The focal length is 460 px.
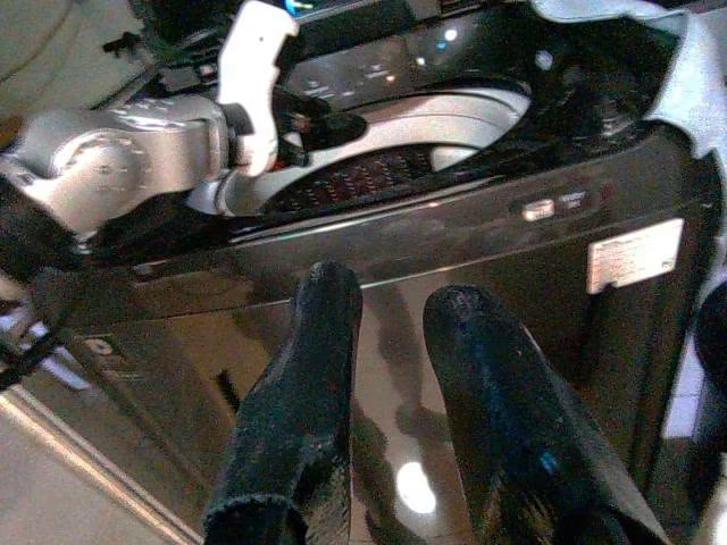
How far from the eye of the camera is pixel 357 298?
0.097m

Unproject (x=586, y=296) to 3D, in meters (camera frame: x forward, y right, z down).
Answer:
(0.355, 0.173, 0.024)

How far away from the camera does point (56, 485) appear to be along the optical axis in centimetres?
48.7

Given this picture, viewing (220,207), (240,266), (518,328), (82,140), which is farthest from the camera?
(220,207)

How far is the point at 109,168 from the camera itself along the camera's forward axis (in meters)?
0.253

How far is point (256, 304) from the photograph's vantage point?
366mm

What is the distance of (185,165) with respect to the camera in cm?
28.7

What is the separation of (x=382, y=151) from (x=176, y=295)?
1.657 ft

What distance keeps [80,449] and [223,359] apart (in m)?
0.246

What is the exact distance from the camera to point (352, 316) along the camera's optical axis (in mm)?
88

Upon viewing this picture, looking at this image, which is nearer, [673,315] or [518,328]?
[518,328]

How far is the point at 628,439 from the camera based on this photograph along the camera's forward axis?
0.477 metres

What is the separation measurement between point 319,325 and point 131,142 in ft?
0.756

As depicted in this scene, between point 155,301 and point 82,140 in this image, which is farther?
point 155,301

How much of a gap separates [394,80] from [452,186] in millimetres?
396

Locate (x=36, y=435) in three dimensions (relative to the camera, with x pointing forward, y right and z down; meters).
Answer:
(0.476, -0.338, 0.176)

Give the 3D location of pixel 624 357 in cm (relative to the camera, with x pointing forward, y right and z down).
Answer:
(39.7, 22.7, 7.9)

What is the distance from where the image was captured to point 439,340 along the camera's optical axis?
0.302ft

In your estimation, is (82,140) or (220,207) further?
(220,207)

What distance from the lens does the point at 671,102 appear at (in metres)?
0.287

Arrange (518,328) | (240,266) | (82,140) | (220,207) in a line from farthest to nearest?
(220,207)
(240,266)
(82,140)
(518,328)

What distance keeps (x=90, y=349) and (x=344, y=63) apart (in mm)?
474

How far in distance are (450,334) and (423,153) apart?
706 mm
